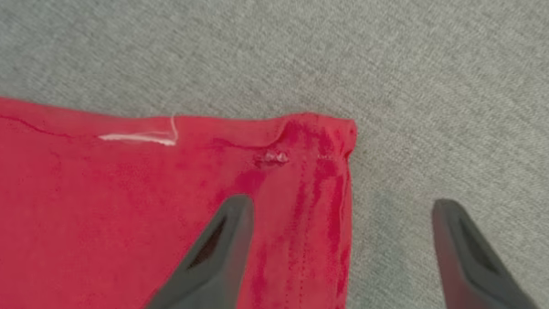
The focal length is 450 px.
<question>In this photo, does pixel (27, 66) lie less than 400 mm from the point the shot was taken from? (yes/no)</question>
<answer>Yes</answer>
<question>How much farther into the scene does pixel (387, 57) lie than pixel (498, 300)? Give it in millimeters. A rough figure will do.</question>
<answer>93 mm</answer>
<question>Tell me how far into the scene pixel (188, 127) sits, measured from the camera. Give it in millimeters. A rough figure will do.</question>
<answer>165 mm</answer>
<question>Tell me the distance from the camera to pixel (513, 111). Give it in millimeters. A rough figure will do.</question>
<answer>162 mm</answer>
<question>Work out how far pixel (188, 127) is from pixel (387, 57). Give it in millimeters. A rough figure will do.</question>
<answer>78 mm</answer>
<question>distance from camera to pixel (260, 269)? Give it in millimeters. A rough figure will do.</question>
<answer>158 mm</answer>
